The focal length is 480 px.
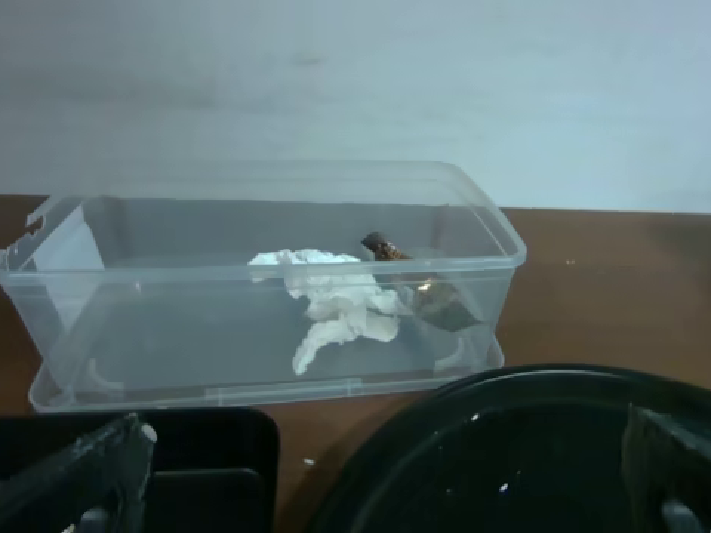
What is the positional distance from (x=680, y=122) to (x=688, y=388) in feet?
1.336

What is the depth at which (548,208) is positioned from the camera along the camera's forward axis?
0.623 metres

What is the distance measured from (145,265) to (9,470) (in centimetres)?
21.3

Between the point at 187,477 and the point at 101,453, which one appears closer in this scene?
the point at 101,453

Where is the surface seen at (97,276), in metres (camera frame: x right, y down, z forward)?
(-0.138, 0.005, 0.267)

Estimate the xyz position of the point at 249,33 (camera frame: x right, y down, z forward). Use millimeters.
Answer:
(-110, -244, 510)

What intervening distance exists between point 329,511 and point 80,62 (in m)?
0.509

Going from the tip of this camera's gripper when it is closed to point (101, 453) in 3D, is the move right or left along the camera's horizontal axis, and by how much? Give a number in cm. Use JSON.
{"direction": "left", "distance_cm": 4.8}

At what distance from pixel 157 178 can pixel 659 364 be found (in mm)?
448

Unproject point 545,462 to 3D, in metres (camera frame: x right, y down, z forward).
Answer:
(0.116, 0.119, 0.282)

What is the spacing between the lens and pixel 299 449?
0.294m

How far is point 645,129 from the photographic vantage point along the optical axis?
1.884 feet

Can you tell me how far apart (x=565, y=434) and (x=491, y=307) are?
0.311ft

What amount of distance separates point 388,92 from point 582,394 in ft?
1.267

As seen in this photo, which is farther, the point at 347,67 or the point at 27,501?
the point at 347,67

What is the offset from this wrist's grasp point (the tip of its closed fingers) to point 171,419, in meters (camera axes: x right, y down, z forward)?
(-0.106, 0.050, 0.174)

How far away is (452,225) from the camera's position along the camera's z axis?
1.432ft

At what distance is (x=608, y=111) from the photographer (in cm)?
56.4

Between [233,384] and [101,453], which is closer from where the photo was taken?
[101,453]

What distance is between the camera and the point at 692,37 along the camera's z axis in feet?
1.711

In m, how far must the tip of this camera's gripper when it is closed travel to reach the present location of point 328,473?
0.205

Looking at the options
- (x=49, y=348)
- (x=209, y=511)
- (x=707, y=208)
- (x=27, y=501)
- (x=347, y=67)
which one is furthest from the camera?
(x=707, y=208)

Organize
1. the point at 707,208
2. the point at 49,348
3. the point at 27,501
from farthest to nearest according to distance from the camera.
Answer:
1. the point at 707,208
2. the point at 49,348
3. the point at 27,501

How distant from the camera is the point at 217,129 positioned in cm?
56.2

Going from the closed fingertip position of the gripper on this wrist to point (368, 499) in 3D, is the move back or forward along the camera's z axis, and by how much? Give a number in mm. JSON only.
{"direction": "forward", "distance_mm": 158}

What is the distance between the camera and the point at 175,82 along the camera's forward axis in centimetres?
53.1

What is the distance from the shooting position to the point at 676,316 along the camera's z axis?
41.9 centimetres
